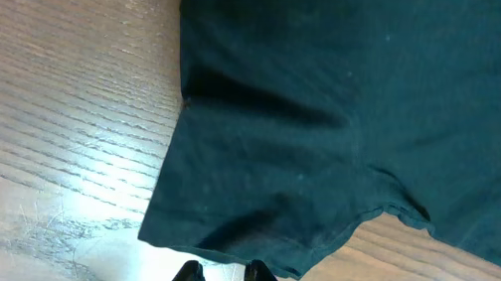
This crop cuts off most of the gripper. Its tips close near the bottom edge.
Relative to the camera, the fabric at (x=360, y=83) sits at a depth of 204 mm.
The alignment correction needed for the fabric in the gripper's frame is 86 mm to the right and 27 mm up.
